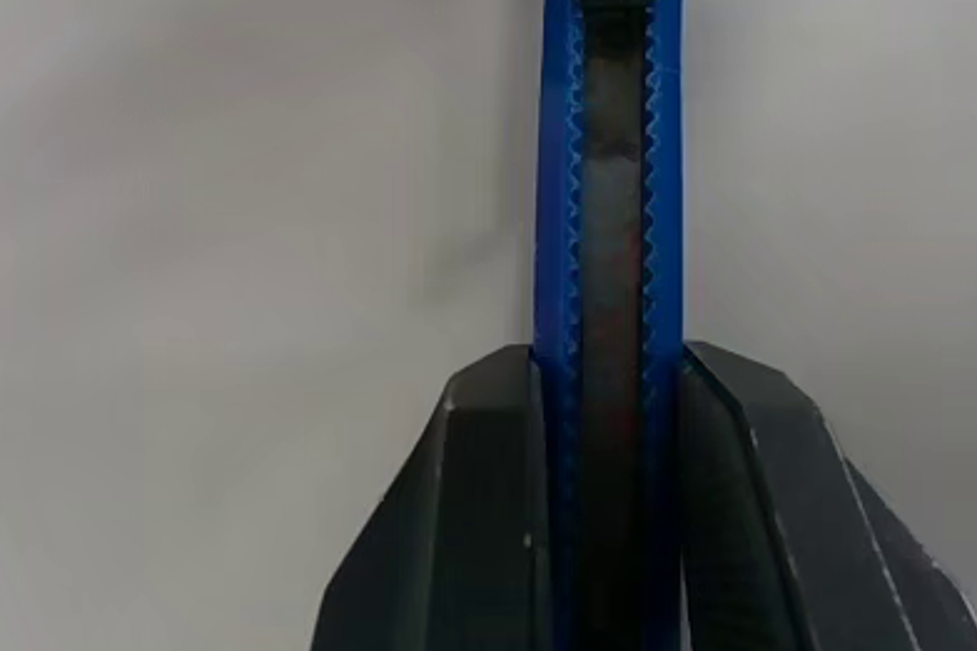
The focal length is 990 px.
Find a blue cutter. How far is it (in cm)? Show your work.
Position in the image: (611, 278)
Edges: (533, 276), (682, 279)
Size in pixels = √((682 − 533)² + (279 − 276)²) = 149 px
True size ≈ 1.5 cm
Distance = focal length × true size / size in pixels = 990 × 1.5 / 149 = 10.0 cm
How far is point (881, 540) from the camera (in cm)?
6.7
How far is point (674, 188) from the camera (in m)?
0.097
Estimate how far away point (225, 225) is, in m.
0.120
